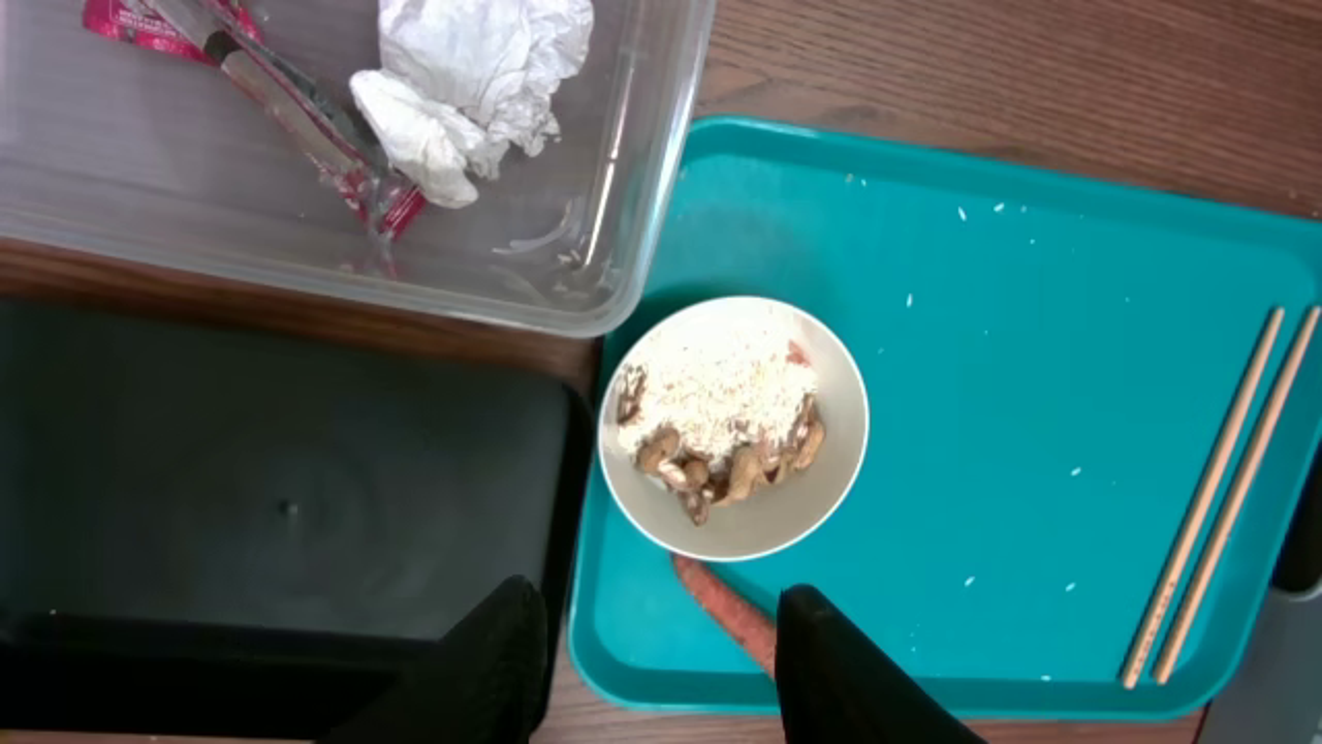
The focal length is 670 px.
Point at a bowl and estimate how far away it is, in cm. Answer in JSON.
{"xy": [759, 525], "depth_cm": 31.7}
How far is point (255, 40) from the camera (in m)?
0.240
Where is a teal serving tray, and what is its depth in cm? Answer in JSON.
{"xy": [1044, 300], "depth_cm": 35.0}
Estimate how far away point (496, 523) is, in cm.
33.0
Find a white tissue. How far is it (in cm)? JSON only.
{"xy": [480, 54], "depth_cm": 25.1}
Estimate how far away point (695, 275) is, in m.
0.319
